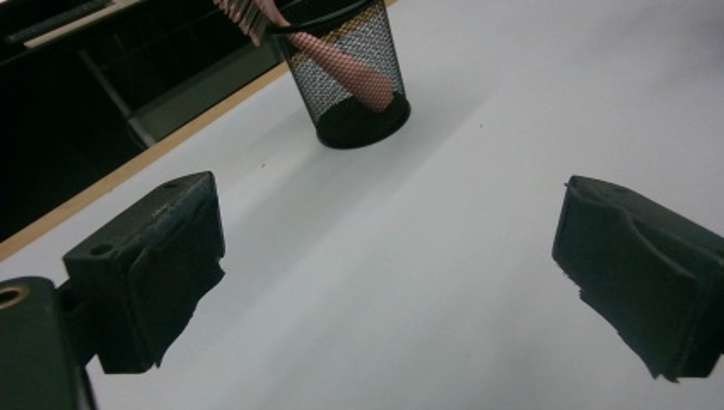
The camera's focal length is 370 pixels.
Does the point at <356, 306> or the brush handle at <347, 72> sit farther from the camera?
the brush handle at <347, 72>

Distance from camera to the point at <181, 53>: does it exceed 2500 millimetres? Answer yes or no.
no

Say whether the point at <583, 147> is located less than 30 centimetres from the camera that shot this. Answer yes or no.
yes

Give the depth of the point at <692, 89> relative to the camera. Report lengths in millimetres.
approximately 231 millimetres

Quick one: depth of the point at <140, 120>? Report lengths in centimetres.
approximately 151.2 centimetres

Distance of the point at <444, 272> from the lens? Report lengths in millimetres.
approximately 187 millimetres

